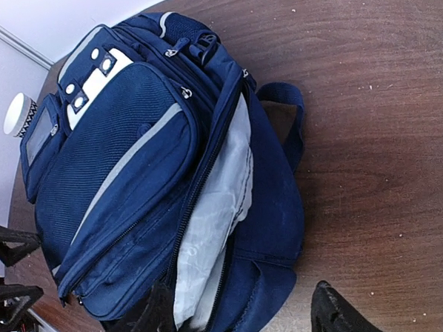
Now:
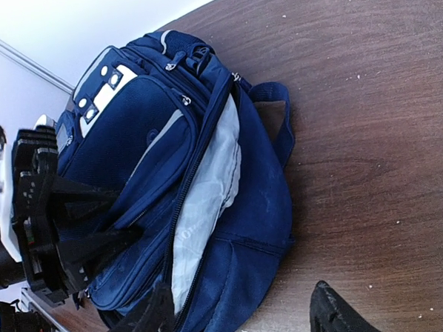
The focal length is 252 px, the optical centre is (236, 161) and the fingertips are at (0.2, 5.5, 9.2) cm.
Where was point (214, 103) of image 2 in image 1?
[226, 101]
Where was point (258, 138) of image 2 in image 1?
[269, 142]
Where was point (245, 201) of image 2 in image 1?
[259, 214]
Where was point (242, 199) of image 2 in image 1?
[255, 211]
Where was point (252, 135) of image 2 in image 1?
[262, 139]
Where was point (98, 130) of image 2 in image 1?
[87, 121]
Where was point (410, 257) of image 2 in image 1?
[408, 268]
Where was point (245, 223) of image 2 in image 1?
[261, 238]
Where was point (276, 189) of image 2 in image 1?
[291, 200]
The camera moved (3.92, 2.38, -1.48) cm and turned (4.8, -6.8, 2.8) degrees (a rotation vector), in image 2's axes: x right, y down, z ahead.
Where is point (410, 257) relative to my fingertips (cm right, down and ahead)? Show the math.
Same point in image 1: (408, 268)
Lens distortion: too large to triangulate
Depth by eye ≈ 16.7 cm
Right of the camera ≈ 14.7 cm
Down from the camera ≈ 8.1 cm
Offset = (right, down, depth) − fingertips = (14.7, 8.1, 16.7) − (0.2, 5.5, 9.2) = (14.5, 2.6, 7.5) cm
Would closing now pinch that exact spot? no
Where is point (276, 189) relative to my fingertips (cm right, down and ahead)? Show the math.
Same point in image 1: (291, 200)
Lens distortion: small
Corrected for the turn = (291, 200) rotated by (-4.8, 6.8, -2.8) degrees = (327, 220)
Shift in x = 327 − 276 = 51 px
Pixels from centre = 327 − 236 = 91 px
Depth = (focal length × move right − pixels from centre × move ahead) ÷ shift = (252 × 3.92 − 91 × (-1.48)) ÷ 51 = (987.84 − (-134.68)) ÷ 51 = 1122.52 ÷ 51 = 22.0 cm
Right of the camera = (x − centre x) × depth ÷ focal length = (276 − 236) × 22.0 ÷ 252 = 3.5 cm
Down from the camera = (y − centre y) × depth ÷ focal length = (189 − 161) × 22.0 ÷ 252 = 2.4 cm
Offset = (right, down, depth) − fingertips = (3.5, 2.4, 22.0) − (0.2, 5.5, 9.2) = (3.3, -3.1, 12.8) cm
Would closing now pinch that exact spot? no
